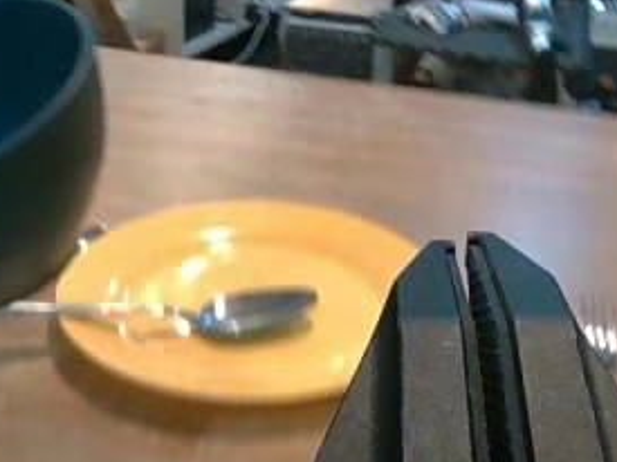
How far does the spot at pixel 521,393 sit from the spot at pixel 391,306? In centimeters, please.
About 2.0 centimeters apart.
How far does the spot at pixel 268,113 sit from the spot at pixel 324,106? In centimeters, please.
About 5.3 centimeters apart.
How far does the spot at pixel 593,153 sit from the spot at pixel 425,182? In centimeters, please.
About 17.2 centimeters apart.
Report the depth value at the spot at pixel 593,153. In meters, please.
Maybe 0.775 meters.
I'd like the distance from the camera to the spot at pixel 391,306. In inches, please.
The spot at pixel 391,306 sits about 3.6 inches away.
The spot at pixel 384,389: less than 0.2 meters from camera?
yes
